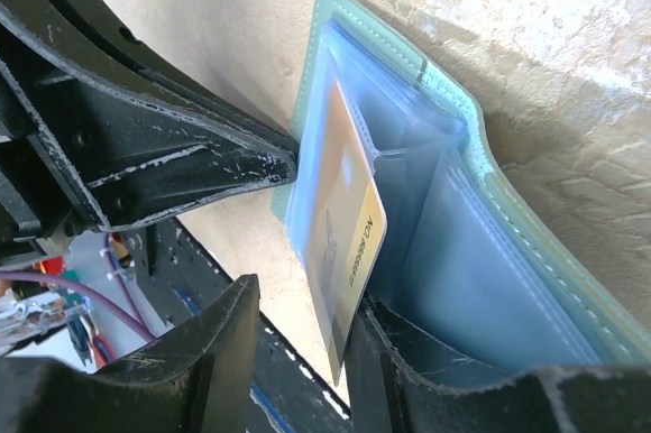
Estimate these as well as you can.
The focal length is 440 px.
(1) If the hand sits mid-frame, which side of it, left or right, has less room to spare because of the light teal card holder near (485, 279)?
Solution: right
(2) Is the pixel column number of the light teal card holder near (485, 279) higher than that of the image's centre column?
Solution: yes
